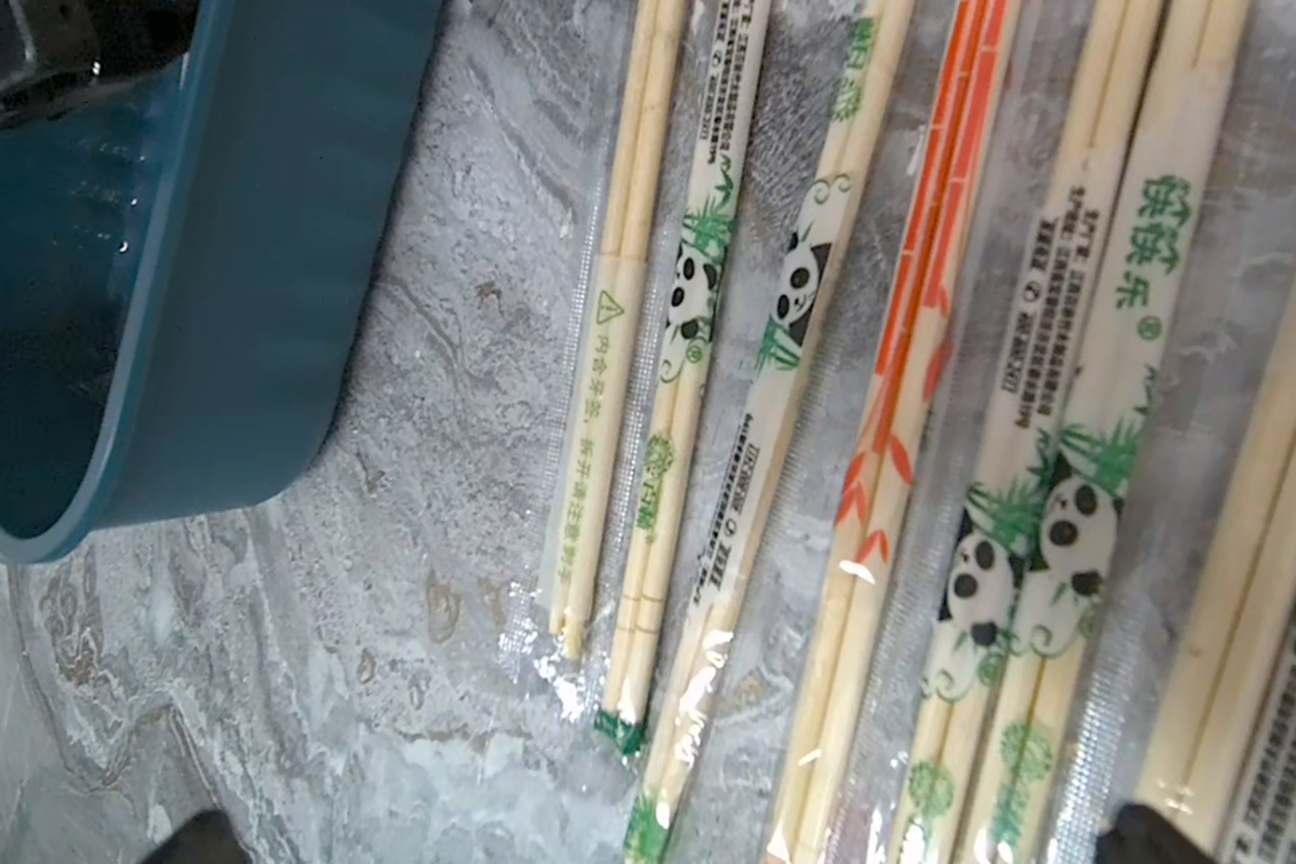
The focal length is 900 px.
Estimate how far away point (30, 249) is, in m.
0.30
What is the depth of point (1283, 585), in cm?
12.5
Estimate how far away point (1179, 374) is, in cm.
13.7
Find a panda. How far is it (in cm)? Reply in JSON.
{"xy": [1082, 521], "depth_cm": 13.8}
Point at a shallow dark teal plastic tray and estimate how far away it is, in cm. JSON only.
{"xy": [227, 243], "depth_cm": 20.4}
